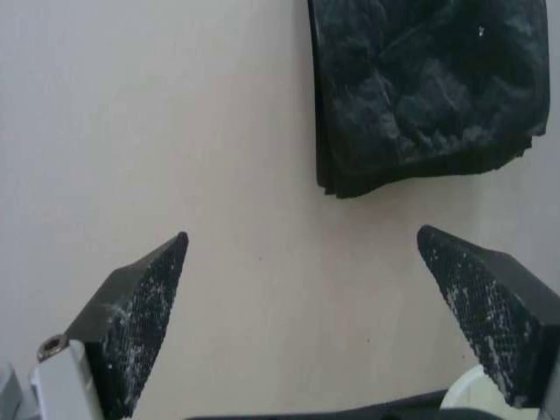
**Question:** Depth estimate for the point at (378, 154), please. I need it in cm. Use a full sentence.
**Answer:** Along the camera's viewing axis, the point at (378, 154) is 40.8 cm out.

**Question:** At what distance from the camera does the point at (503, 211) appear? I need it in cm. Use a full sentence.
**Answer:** From the viewpoint of this photo, the point at (503, 211) is 51.8 cm away.

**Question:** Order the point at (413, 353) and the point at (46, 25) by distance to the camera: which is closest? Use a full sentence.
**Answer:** Of the point at (413, 353) and the point at (46, 25), the one in front from the camera's view is the point at (46, 25).

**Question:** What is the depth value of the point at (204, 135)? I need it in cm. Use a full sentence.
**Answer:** Looking through the camera, the point at (204, 135) is about 46.1 cm away.

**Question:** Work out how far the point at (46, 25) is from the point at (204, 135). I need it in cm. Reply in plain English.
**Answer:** Straight-line distance, the point at (46, 25) to the point at (204, 135): 25.5 cm.

